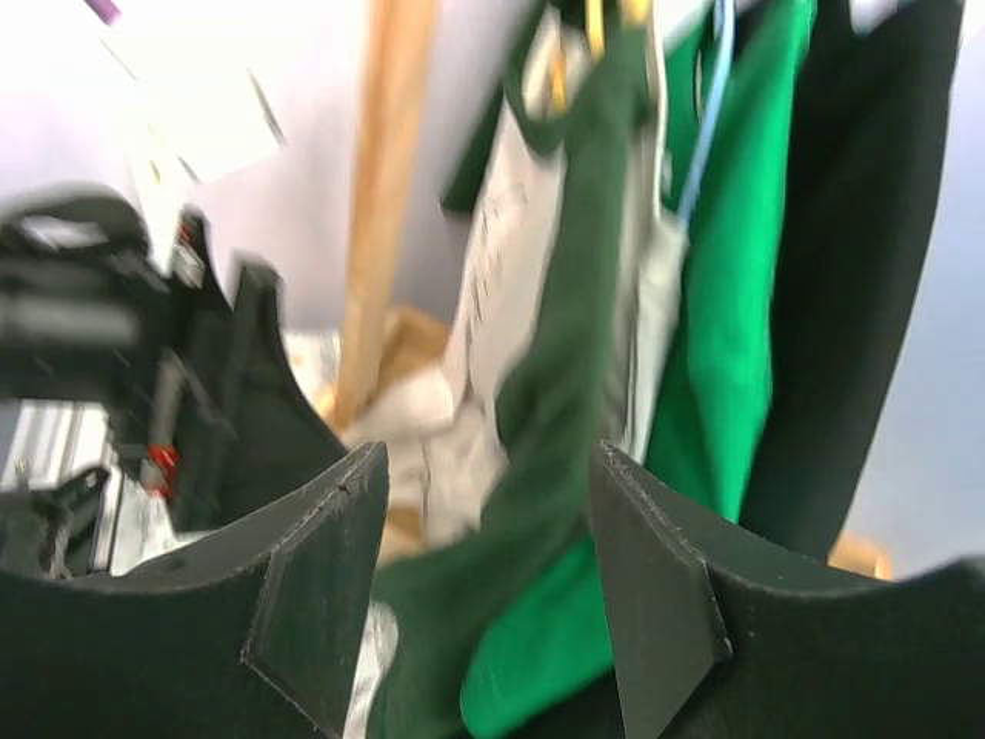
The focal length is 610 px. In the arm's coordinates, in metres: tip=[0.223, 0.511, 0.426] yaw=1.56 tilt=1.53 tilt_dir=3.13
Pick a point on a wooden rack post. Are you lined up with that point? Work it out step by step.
Wooden rack post: pixel (402, 23)
Spot straight below the gripper: (415, 624)
Gap right in the picture ≈ -0.045 m
Gap up in the picture ≈ 0.240 m
Picture right, in the arm's axes = (cos(yaw), sin(yaw)) = (cos(1.56), sin(1.56)) = (0.011, 1.000)
Picture up, in the arm's axes = (-sin(yaw), cos(yaw)) = (-1.000, 0.011)
Move = gap right * picture right + gap up * picture up = -0.045 * (0.011, 1.000) + 0.240 * (-1.000, 0.011) = (-0.240, -0.042) m
New position = tip + move = (0.223, 0.511) + (-0.240, -0.042) = (-0.017, 0.469) m
Length of the move = sqrt((-0.240)^2 + (-0.042)^2) = 0.244 m
Lined up (within 0.02 m)? 0.244 >= 0.02, so no
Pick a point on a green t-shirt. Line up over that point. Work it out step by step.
Green t-shirt: pixel (545, 647)
Spot straight below the gripper: (415, 624)
Gap right in the picture ≈ 0.041 m
Gap up in the picture ≈ -0.021 m
Picture right, in the arm's axes = (cos(yaw), sin(yaw)) = (cos(1.56), sin(1.56)) = (0.011, 1.000)
Picture up, in the arm's axes = (-sin(yaw), cos(yaw)) = (-1.000, 0.011)
Move = gap right * picture right + gap up * picture up = 0.041 * (0.011, 1.000) + (-0.021) * (-1.000, 0.011) = (0.021, 0.041) m
New position = tip + move = (0.223, 0.511) + (0.021, 0.041) = (0.244, 0.552) m
Length of the move = sqrt(0.021^2 + 0.041^2) = 0.046 m
Lined up before moving (within 0.02 m)? 0.046 >= 0.02, so no
